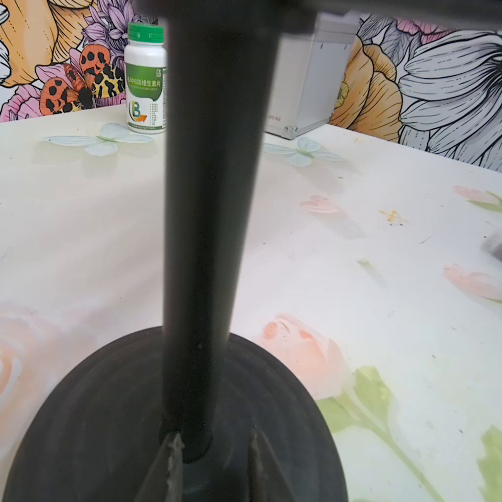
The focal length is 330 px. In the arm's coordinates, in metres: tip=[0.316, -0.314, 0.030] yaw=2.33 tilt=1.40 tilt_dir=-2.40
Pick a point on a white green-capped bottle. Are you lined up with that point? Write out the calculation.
White green-capped bottle: pixel (144, 80)
Where the gripper would land if lowered vertically: (213, 481)
Gap right in the picture: about -0.090 m
Gap up in the picture: about 0.387 m
Picture right, in the arm's axes = (cos(yaw), sin(yaw)) = (cos(2.33), sin(2.33)) = (-0.688, 0.725)
Picture up, in the arm's axes = (-sin(yaw), cos(yaw)) = (-0.725, -0.688)
Move = gap right * picture right + gap up * picture up = -0.090 * (-0.688, 0.725) + 0.387 * (-0.725, -0.688) = (-0.219, -0.332) m
Target = tip + move = (0.316, -0.314) + (-0.219, -0.332) = (0.097, -0.646) m
Distance to move = sqrt((-0.219)^2 + (-0.332)^2) = 0.398 m
Lined up (within 0.02 m)? 0.398 >= 0.02, so no
